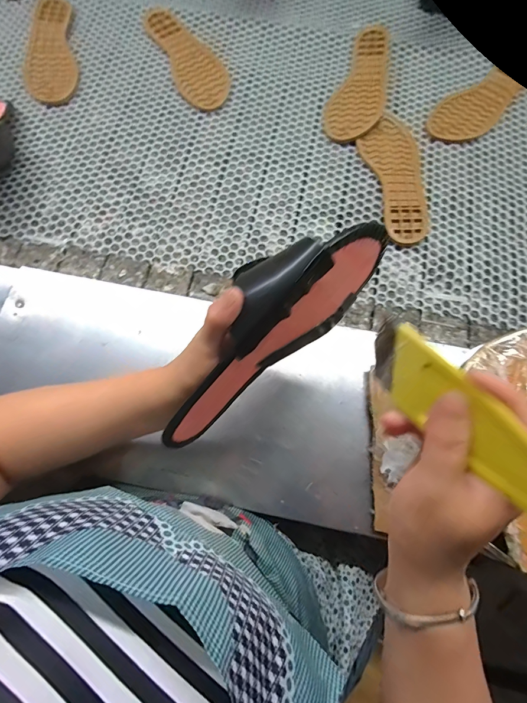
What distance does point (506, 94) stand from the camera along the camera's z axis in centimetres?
56.8

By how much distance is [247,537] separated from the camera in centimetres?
33.9

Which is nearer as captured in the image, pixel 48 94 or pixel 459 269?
pixel 459 269

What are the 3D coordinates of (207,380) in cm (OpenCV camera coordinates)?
(-4.4, 2.3, 26.2)

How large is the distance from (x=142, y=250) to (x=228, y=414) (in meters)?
0.28

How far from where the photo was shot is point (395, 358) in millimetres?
220

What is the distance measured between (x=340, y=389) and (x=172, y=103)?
56.2cm

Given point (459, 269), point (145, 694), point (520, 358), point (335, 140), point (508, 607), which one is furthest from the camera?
point (508, 607)

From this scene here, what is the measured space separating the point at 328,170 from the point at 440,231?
20.0cm

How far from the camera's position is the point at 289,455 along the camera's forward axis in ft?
1.31

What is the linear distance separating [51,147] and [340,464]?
66.4 cm

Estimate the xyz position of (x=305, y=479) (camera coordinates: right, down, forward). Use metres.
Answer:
(0.048, 0.149, 0.389)

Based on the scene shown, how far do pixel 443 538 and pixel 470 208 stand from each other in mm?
507

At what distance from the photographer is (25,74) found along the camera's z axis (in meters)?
0.59

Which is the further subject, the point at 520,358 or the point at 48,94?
the point at 48,94

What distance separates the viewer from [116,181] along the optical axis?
535mm

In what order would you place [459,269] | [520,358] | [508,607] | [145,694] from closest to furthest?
[145,694], [520,358], [459,269], [508,607]

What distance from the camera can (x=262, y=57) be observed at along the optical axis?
0.61m

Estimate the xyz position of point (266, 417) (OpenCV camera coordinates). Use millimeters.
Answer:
(3, 82, 414)

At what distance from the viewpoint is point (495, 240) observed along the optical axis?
19.56 inches

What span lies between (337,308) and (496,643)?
914 millimetres

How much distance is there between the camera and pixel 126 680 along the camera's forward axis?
166 mm

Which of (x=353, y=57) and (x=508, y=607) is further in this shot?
(x=508, y=607)
